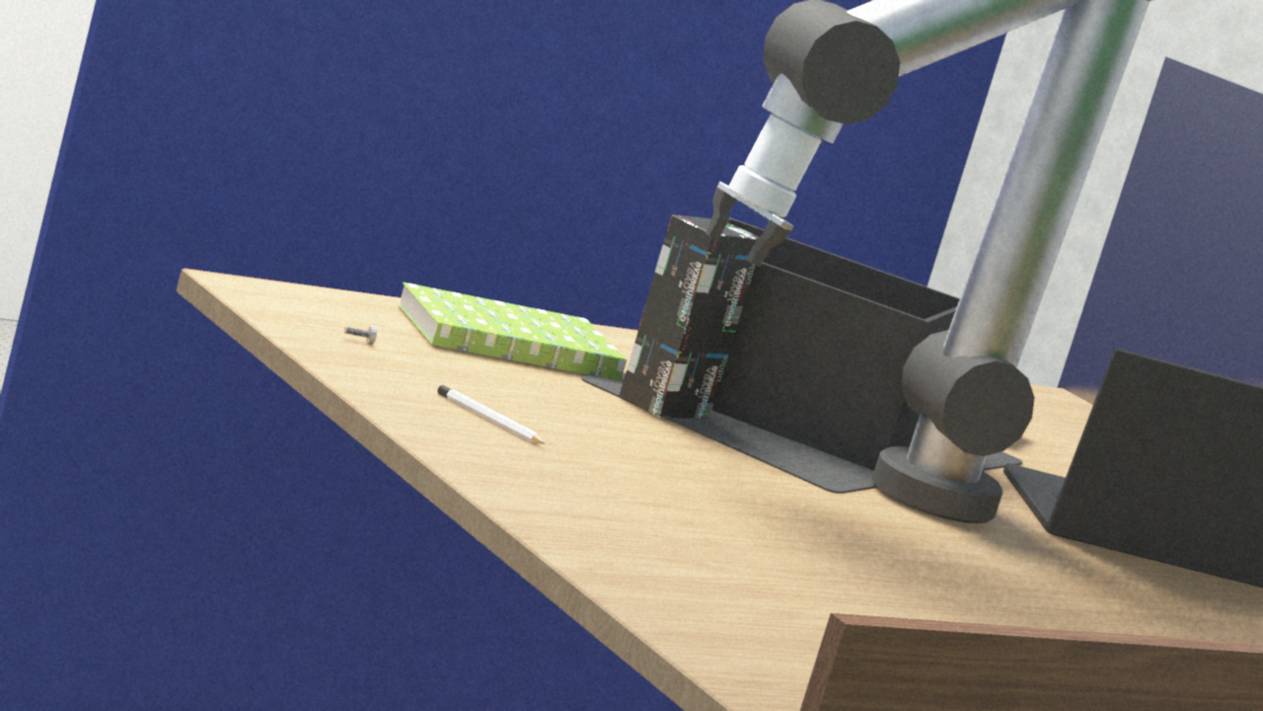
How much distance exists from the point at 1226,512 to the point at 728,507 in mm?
585

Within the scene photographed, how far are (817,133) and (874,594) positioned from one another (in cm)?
47.1

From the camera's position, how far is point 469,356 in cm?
305.2

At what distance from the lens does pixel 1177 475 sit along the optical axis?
3001 millimetres

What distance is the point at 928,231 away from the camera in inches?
159.04

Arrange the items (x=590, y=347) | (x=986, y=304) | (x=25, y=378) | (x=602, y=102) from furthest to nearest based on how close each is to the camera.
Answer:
(x=602, y=102) > (x=25, y=378) > (x=590, y=347) > (x=986, y=304)

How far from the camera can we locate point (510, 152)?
3.643m

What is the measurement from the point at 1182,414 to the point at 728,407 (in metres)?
0.481

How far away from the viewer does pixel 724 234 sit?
2991 millimetres

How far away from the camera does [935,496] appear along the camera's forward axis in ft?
9.646

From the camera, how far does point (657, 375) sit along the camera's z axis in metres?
3.022

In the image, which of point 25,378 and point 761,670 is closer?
point 761,670

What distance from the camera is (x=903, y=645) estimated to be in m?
2.130

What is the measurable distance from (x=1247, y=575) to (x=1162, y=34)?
13.593 ft

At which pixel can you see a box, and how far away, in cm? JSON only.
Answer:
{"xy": [689, 319], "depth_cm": 299.7}

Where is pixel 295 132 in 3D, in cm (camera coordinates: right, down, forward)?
(-40.3, -26.7, 347.7)

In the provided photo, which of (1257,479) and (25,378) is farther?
(25,378)

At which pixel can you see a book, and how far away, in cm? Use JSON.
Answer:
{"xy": [511, 332], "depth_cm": 309.2}

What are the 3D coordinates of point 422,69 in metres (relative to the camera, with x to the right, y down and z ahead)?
(-0.255, -0.349, 3.537)
